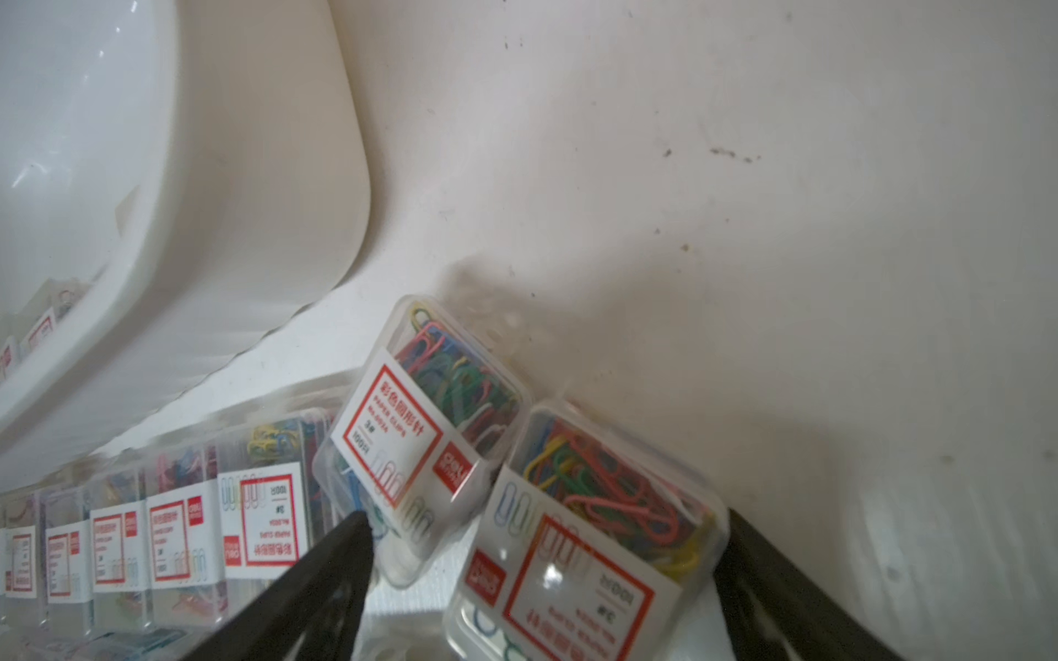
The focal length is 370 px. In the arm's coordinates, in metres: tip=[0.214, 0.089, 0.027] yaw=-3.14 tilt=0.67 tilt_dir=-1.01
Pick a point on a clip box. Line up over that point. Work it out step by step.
Clip box: at (589, 532)
Spot straight below the gripper: (538, 535)
Offset right in the image ≈ 0.015 m
Offset up in the image ≈ 0.006 m
Image right, in the arm's axes = (cos(yaw), sin(yaw)) = (cos(-3.14), sin(-3.14)) = (-1.000, -0.002)
Image up, in the arm's axes = (-sin(yaw), cos(yaw)) = (0.002, -1.000)
Move = offset right × image right + offset up × image up = 0.015 × (-1.000, -0.002) + 0.006 × (0.002, -1.000) = (-0.015, -0.006) m
Goal = tip + move = (0.214, 0.089) + (-0.015, -0.006) = (0.199, 0.083) m
Distance to move = √((-0.015)² + (-0.006)²) = 0.016 m
Lined up before the move (within 0.02 m)? 0.016 < 0.02, so yes
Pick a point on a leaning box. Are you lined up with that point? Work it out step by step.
Leaning box: at (430, 435)
Spot straight below the gripper: (538, 535)
Offset right in the image ≈ -0.029 m
Offset up in the image ≈ 0.022 m
Image right, in the arm's axes = (cos(yaw), sin(yaw)) = (cos(-3.14), sin(-3.14)) = (-1.000, -0.002)
Image up, in the arm's axes = (-sin(yaw), cos(yaw)) = (0.002, -1.000)
Move = offset right × image right + offset up × image up = -0.029 × (-1.000, -0.002) + 0.022 × (0.002, -1.000) = (0.029, -0.022) m
Goal = tip + move = (0.214, 0.089) + (0.029, -0.022) = (0.243, 0.067) m
Distance to move = √(0.029² + (-0.022)²) = 0.036 m
Lined up (within 0.02 m)? 0.036 ≥ 0.02, so no
